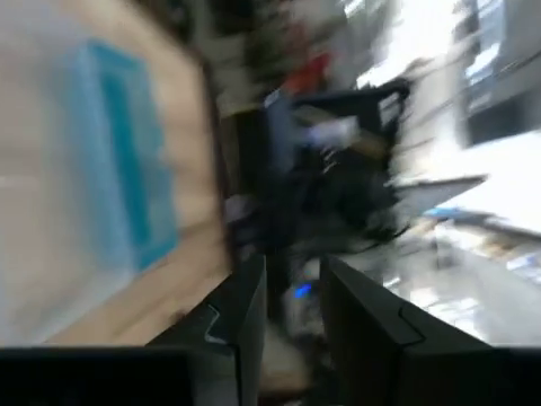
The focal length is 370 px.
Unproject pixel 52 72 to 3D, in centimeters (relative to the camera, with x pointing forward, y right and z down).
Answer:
(26.1, -16.0, -9.5)

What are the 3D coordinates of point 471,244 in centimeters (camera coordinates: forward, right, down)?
(322.7, 176.0, 36.2)

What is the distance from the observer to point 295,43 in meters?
3.426

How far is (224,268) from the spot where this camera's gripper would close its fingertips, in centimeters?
43.8

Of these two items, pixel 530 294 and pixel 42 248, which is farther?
pixel 530 294

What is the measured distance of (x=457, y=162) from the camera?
11.031 ft

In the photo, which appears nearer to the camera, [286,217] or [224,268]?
[224,268]

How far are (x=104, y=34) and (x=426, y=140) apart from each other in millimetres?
3599

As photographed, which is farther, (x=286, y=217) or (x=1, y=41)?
(x=286, y=217)

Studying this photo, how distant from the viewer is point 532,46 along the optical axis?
9.153ft

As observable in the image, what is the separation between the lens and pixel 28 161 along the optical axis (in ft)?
0.748

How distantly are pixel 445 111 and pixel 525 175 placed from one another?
0.901m

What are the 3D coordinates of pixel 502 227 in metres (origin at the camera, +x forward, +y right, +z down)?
(3.016, 1.892, 0.200)

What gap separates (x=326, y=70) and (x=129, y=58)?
333.0cm

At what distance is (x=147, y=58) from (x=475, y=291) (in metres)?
3.409

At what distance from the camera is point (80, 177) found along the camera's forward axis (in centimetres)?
27.2

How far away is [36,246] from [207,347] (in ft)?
0.717

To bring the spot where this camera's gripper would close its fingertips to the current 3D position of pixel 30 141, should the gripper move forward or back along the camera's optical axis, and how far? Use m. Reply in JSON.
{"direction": "forward", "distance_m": 0.123}

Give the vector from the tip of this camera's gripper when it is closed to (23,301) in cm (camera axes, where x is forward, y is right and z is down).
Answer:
(10.0, -15.4, 3.8)

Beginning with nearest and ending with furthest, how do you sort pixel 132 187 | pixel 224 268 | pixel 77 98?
1. pixel 77 98
2. pixel 132 187
3. pixel 224 268

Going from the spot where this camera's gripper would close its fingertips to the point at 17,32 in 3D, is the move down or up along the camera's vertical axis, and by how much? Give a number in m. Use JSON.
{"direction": "up", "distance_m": 0.135}

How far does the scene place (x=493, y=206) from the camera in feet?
10.113

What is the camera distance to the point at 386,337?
0.207 ft

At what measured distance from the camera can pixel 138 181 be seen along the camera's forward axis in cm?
34.7

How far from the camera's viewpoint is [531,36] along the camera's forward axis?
9.168ft

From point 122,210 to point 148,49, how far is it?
0.675 ft

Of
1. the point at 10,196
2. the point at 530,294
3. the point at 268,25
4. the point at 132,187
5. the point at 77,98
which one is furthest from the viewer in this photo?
the point at 268,25
